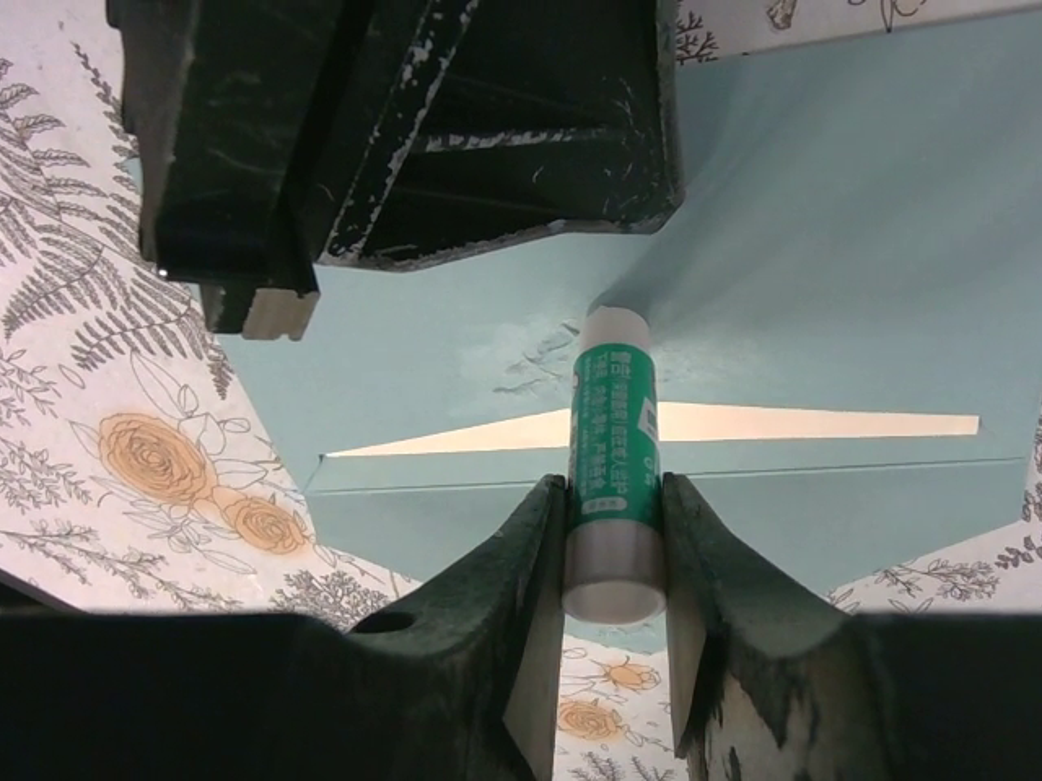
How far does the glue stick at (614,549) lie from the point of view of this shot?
The depth is 12.5 cm.
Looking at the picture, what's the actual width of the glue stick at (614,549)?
roughly 1.7 cm
